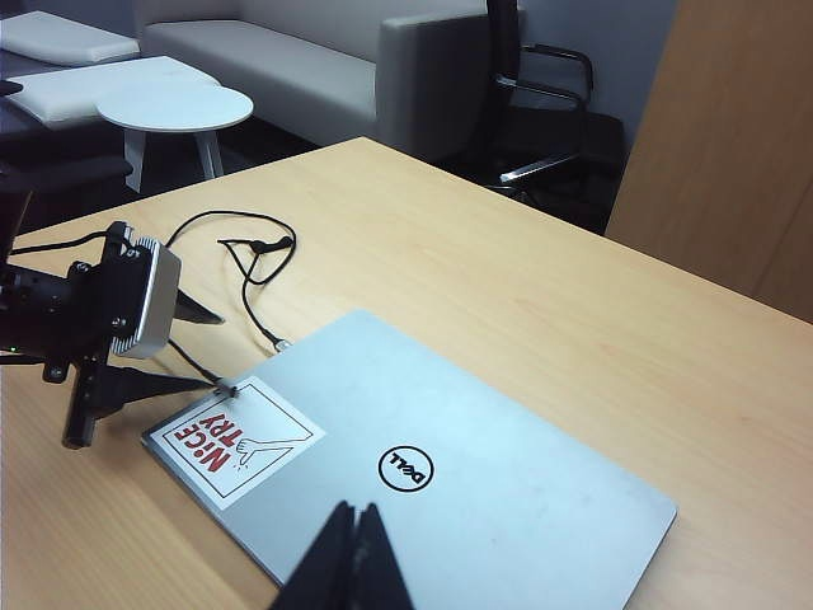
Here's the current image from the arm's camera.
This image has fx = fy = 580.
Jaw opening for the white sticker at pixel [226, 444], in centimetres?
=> 9.0 centimetres.
